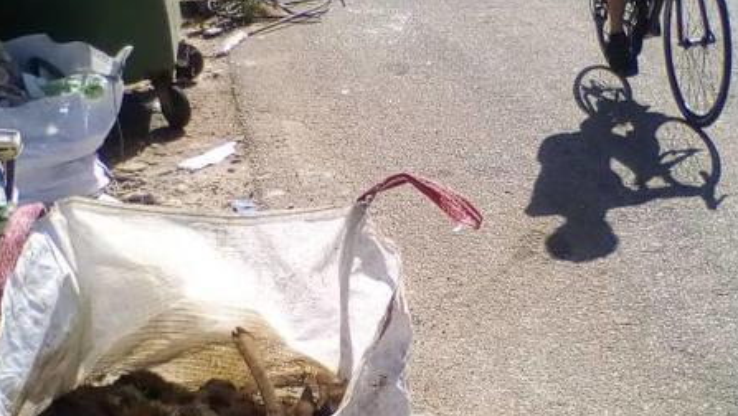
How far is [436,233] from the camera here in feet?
16.7

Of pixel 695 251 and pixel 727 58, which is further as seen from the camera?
pixel 727 58

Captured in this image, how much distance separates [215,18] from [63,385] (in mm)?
5858

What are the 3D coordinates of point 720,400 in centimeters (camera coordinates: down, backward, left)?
(59, -378, -108)

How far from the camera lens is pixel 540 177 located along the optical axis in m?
5.60

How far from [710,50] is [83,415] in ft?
12.7

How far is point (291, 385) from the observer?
350 cm

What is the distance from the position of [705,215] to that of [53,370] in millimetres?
2936

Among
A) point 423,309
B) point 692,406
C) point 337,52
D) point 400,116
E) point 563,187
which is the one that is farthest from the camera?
point 337,52

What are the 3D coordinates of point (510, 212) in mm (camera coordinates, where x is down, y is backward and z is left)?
(16, -5240, -611)

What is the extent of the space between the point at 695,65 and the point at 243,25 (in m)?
3.78

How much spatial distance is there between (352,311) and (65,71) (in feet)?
8.95

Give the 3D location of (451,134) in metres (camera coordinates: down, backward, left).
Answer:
(-0.38, -6.22, -0.42)

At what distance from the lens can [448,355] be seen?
4.14m

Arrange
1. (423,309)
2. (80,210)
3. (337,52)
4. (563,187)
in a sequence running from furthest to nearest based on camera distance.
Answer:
(337,52) > (563,187) > (423,309) > (80,210)

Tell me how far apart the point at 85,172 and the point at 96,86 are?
0.47m

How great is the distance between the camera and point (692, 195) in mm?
5301

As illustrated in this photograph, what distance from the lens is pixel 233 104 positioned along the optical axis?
6929 millimetres

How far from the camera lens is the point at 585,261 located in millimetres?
4754

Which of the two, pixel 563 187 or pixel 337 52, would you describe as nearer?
pixel 563 187

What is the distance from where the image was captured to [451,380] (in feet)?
13.1

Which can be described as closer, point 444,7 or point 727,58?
point 727,58

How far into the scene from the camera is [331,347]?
3390mm
